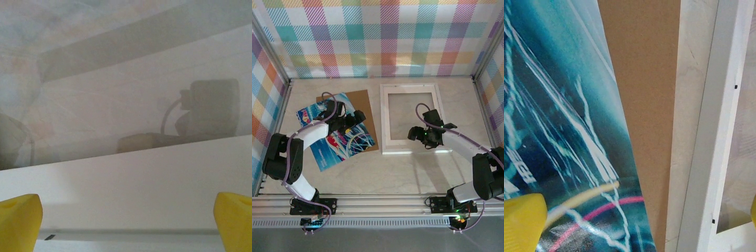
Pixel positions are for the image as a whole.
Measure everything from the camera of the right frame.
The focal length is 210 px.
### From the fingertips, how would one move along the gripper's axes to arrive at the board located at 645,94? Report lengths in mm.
left by 2 mm; up by 20 mm; forward by 101 mm

